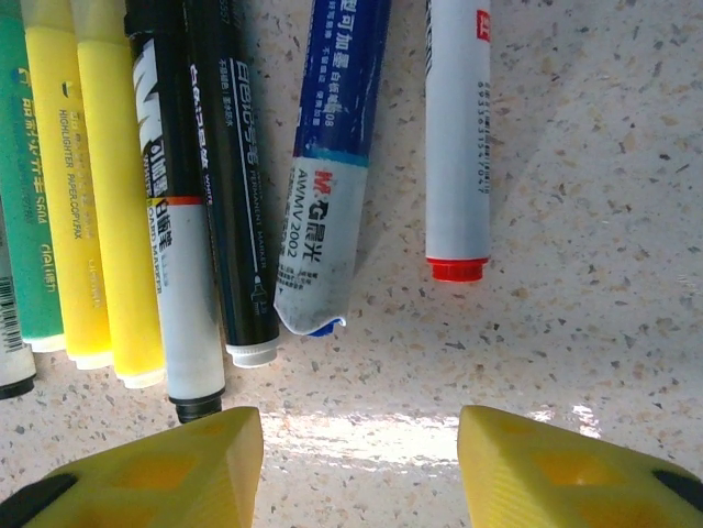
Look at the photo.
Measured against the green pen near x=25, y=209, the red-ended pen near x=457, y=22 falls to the right in the image.
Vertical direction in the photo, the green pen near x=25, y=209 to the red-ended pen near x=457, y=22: up.
